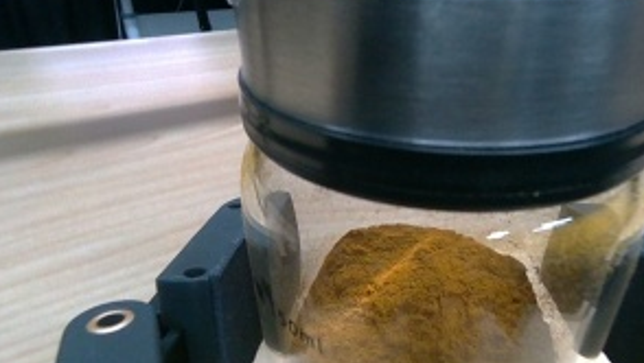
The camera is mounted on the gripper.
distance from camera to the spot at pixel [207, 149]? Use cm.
Measured from the camera, the spot at pixel [207, 149] is 34.7 cm away.
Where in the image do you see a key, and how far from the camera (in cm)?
I don't see the key anywhere in the frame.
